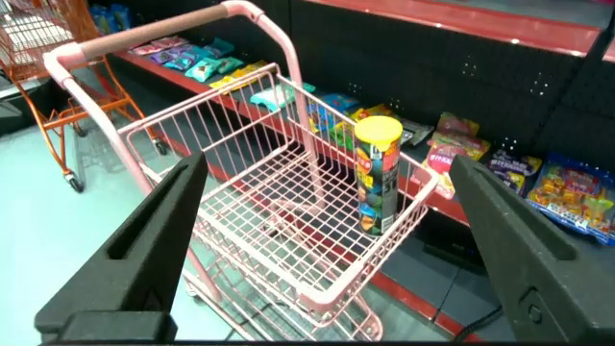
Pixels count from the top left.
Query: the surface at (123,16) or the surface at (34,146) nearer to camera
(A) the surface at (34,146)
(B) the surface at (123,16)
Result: B
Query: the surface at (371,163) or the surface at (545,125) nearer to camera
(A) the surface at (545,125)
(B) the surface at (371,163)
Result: B
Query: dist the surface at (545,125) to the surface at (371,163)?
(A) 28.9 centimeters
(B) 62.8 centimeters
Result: B
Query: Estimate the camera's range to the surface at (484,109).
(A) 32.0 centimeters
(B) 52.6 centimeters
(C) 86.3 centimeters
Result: C
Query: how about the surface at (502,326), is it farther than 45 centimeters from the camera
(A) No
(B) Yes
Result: B
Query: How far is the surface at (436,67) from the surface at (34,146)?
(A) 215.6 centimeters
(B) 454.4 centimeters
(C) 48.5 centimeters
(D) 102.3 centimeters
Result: A
